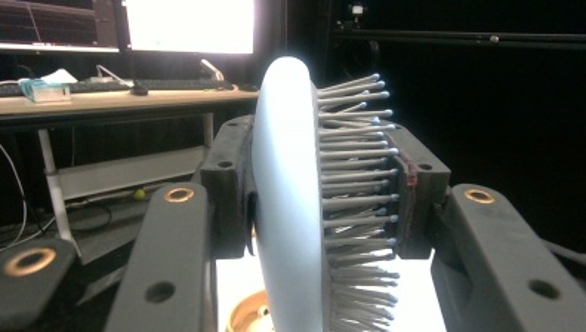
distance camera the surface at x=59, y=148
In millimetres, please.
1447 mm
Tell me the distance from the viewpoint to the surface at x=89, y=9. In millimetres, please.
1301 mm
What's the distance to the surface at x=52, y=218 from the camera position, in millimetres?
1626 mm
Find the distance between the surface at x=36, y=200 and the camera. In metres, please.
1.519 m
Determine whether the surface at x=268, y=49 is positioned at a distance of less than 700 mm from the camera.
no
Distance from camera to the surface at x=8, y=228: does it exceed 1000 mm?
yes
